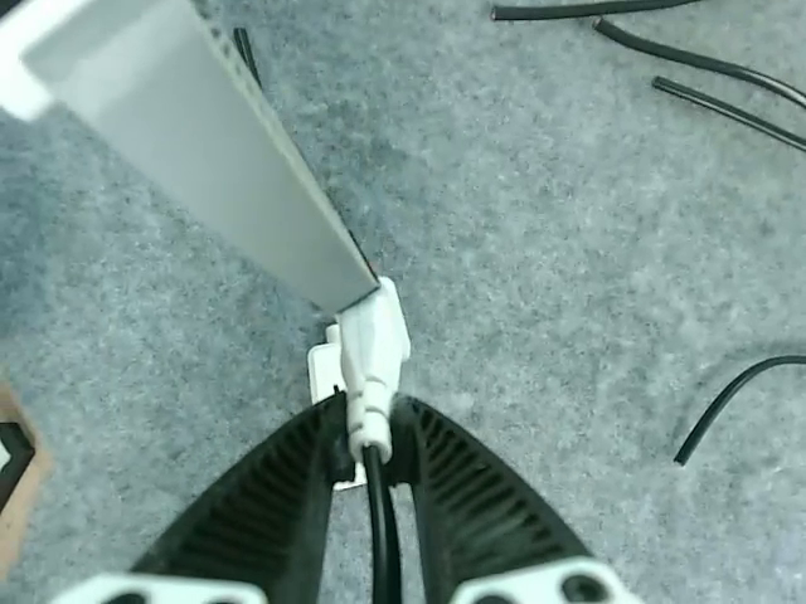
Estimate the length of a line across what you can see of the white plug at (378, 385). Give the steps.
Real size ≈ 3.8 cm
Edges: (370, 294), (385, 461)
Size in the image = √((385 - 370)² + (461 - 294)²) = 168 px
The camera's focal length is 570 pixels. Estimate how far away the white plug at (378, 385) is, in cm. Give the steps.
Distance from the camera = focal length × real size / size in the image = 570 × 3.8 / 168 = 12.9 cm
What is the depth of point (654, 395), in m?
0.221
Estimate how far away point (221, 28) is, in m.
0.233
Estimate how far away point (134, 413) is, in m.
0.197
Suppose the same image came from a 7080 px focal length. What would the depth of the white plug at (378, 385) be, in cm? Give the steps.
Distance from the camera = focal length × real size / size in the image = 7080 × 3.8 / 168 = 160.1 cm
